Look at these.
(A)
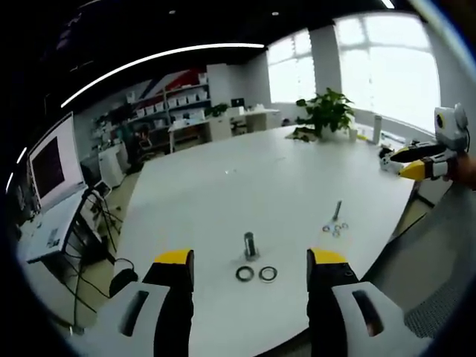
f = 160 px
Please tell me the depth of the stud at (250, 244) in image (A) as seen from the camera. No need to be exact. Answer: 1 foot
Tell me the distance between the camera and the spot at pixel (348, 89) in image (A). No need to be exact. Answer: 6 feet
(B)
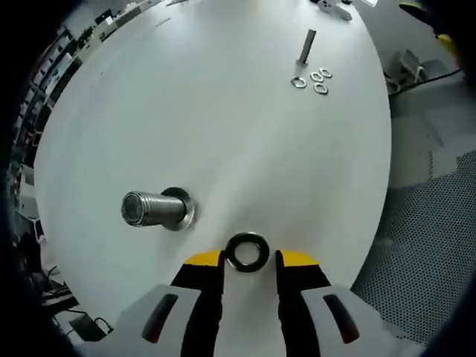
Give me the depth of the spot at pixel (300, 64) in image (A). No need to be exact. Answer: 9 feet
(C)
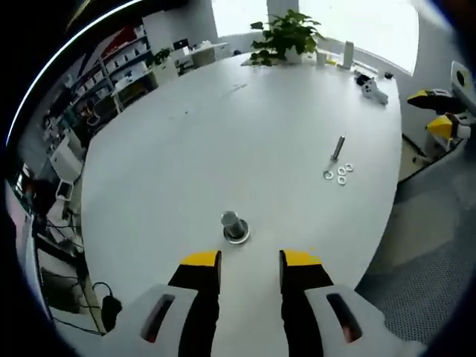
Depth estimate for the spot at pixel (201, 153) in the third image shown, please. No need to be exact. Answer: 1 foot
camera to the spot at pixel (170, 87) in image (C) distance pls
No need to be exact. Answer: 2 feet
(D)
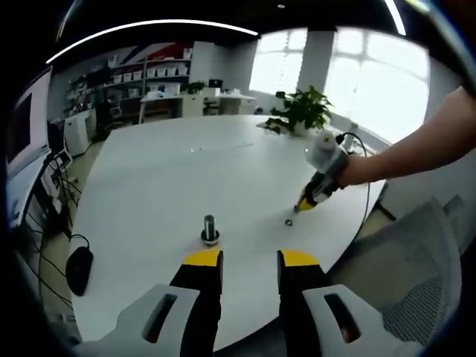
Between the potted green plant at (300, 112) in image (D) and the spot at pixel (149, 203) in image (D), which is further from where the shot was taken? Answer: the potted green plant at (300, 112) in image (D)
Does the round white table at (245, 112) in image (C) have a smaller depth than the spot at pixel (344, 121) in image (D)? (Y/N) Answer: Y
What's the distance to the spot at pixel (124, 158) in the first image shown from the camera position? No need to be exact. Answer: 10 feet
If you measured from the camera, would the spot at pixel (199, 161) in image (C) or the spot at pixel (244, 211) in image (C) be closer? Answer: the spot at pixel (244, 211) in image (C)
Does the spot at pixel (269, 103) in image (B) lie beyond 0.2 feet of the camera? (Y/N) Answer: Y
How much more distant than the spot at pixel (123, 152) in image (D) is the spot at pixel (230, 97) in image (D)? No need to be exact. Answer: 7 feet
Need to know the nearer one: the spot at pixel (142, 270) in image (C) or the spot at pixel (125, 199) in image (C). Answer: the spot at pixel (142, 270) in image (C)
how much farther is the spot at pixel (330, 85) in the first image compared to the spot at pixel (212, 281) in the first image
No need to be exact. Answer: 6 feet
